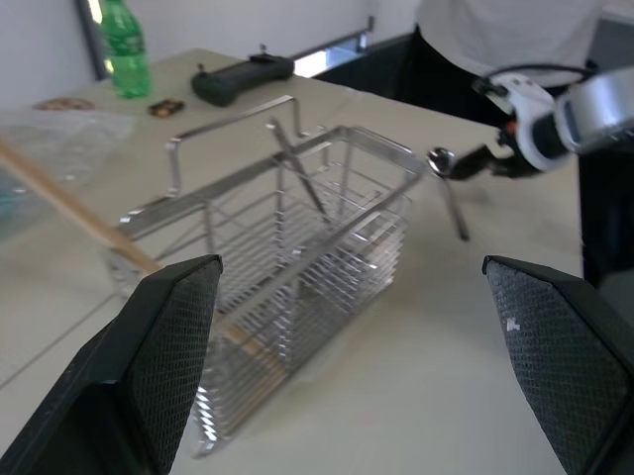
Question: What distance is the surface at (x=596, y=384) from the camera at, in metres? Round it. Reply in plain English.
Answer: The camera sees the surface at (x=596, y=384) at a depth of 0.06 metres.

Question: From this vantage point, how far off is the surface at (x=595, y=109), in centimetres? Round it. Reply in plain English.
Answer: Along the camera's viewing axis, the surface at (x=595, y=109) is 33 centimetres out.

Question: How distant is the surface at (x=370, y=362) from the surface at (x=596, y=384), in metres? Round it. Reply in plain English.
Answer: The distance from the surface at (x=596, y=384) to the surface at (x=370, y=362) is 0.26 metres.

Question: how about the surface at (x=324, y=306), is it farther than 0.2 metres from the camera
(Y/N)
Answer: Y.

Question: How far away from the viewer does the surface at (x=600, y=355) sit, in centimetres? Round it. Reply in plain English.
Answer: The surface at (x=600, y=355) sits 6 centimetres from the camera.

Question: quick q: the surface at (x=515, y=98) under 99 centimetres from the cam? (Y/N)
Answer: Y.

